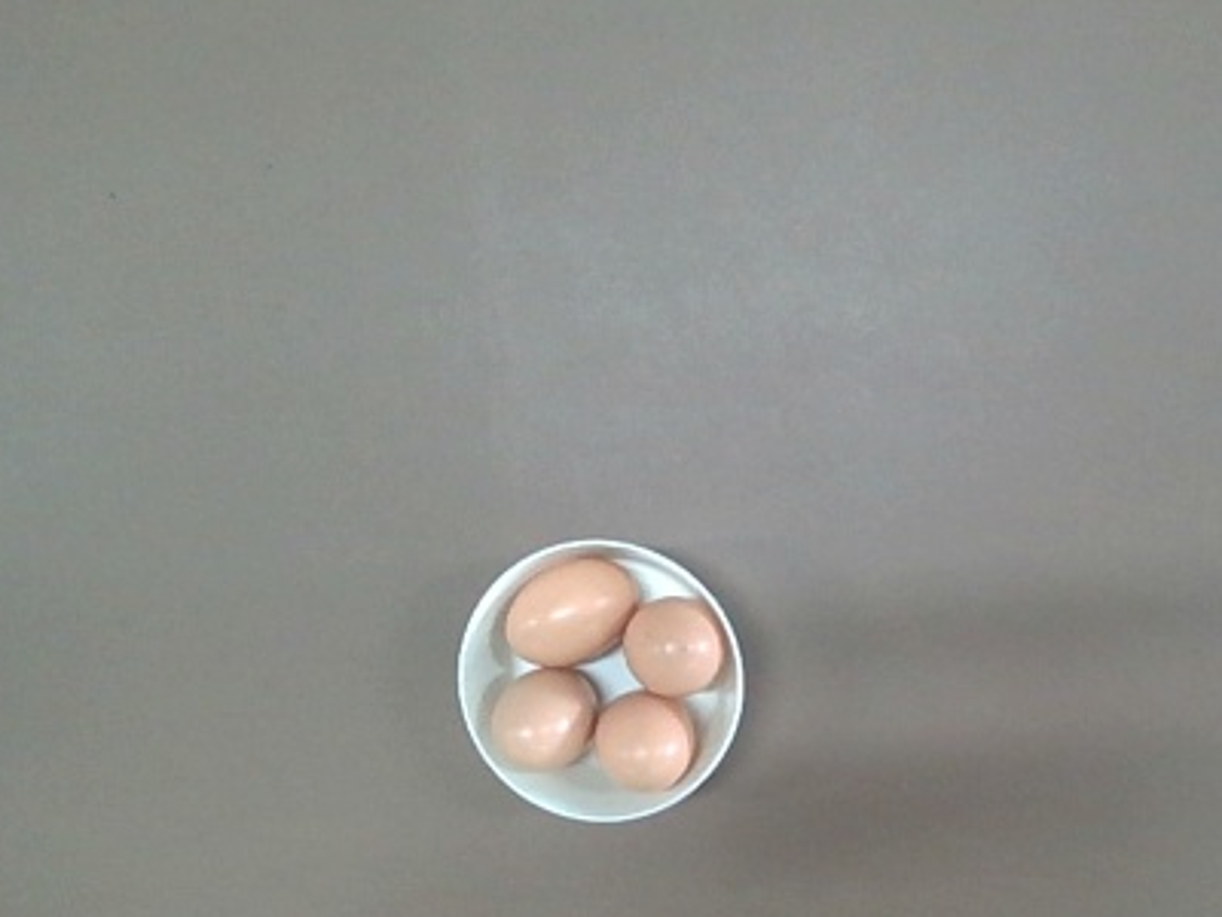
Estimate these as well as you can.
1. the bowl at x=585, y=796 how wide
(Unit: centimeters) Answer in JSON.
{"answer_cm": 12.0}
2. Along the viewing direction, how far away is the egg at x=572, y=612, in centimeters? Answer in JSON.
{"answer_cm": 49.3}
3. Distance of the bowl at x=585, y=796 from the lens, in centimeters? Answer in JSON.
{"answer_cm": 50.3}
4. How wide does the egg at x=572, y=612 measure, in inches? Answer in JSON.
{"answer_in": 1.8}
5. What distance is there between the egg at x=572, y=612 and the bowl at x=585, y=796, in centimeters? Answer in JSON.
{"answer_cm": 7.9}
